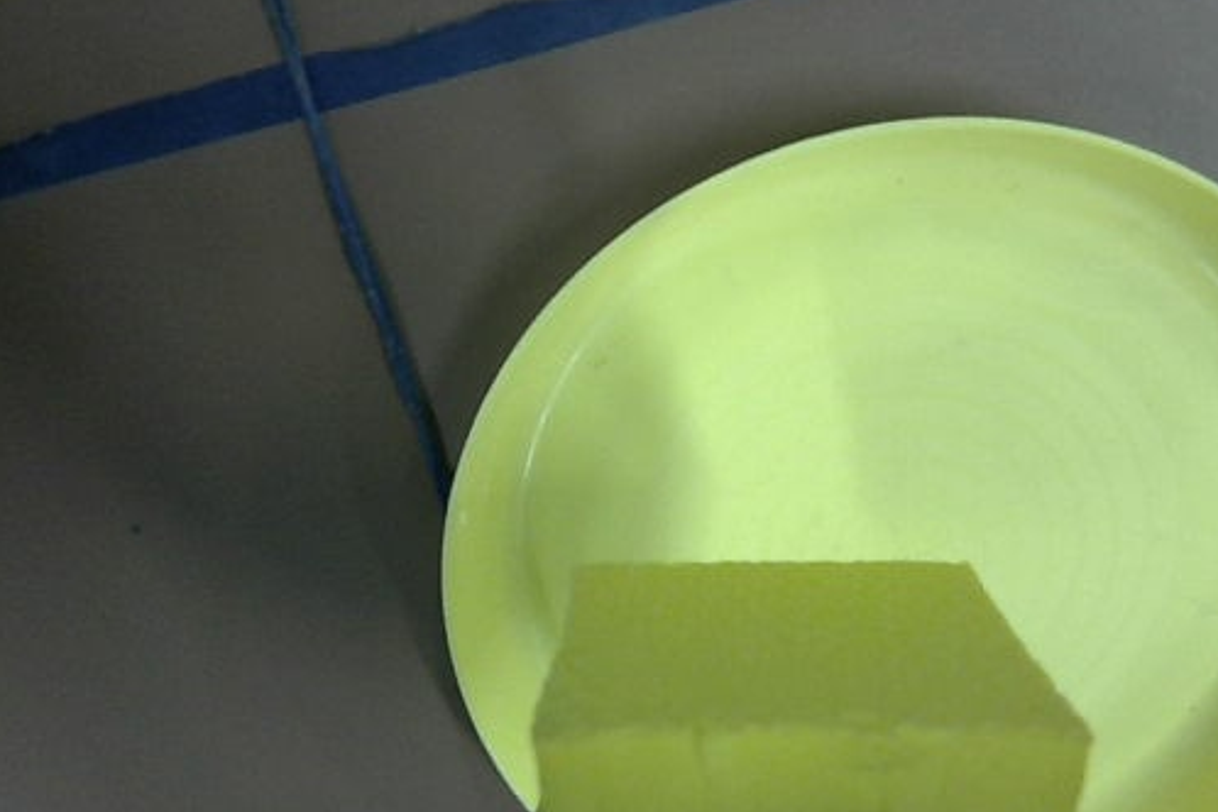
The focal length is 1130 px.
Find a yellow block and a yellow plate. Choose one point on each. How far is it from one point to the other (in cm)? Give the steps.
Yellow block: at (805, 781), depth ~ 11.1 cm
Yellow plate: at (1131, 407), depth ~ 23.5 cm
Offset across the image ~ 8.7 cm
Depth offset = 23.5 - 11.1 = 12.4 cm
Total distance = sqrt(offset across the image**2 + depth offset**2) = sqrt(8.7**2 + 12.4**2) = 15.1 cm
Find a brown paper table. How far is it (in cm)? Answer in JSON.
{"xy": [133, 551], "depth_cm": 24.5}
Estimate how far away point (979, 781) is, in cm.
11.2
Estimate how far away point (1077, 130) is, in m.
0.208
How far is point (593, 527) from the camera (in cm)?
24.3
